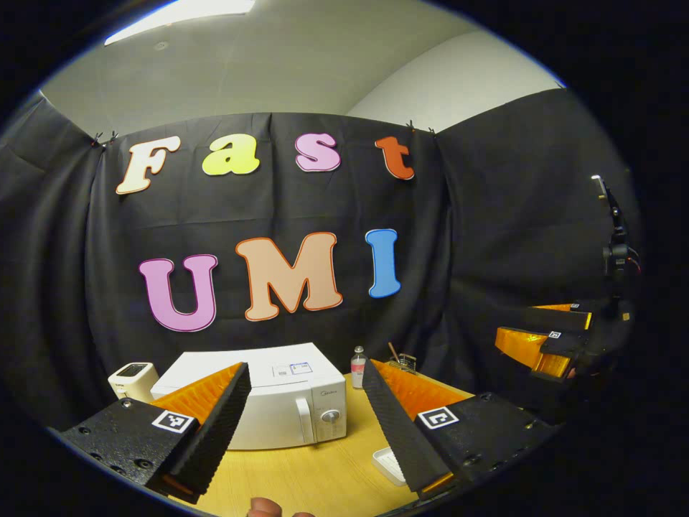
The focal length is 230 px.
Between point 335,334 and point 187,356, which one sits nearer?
point 187,356

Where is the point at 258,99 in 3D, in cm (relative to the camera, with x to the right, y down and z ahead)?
(-65.4, -160.5, 145.0)

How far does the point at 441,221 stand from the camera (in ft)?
3.33

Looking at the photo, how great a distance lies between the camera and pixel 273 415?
0.32 m

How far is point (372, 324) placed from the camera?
2.887 feet

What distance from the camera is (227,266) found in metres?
0.68

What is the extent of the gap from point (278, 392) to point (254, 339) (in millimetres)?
418

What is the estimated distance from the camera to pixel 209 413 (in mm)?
65

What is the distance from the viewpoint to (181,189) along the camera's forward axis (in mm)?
637

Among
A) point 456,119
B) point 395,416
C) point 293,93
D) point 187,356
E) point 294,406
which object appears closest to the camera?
point 395,416

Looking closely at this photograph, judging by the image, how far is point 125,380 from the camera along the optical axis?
31.4cm

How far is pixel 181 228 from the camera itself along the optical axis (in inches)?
24.81

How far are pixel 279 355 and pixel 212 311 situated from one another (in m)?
0.32

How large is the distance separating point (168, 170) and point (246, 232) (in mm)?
440

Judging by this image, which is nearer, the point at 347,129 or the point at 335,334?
the point at 335,334

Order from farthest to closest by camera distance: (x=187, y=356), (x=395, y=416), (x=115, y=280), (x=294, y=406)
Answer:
1. (x=115, y=280)
2. (x=187, y=356)
3. (x=294, y=406)
4. (x=395, y=416)

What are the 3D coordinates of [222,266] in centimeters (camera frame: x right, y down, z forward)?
(-39.6, 2.7, 67.5)

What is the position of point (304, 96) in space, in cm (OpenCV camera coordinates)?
(-26.9, -169.9, 159.7)

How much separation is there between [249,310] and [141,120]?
153.1 cm

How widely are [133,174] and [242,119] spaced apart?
54.4 cm

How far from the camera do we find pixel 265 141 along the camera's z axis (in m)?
0.79

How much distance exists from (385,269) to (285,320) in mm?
440
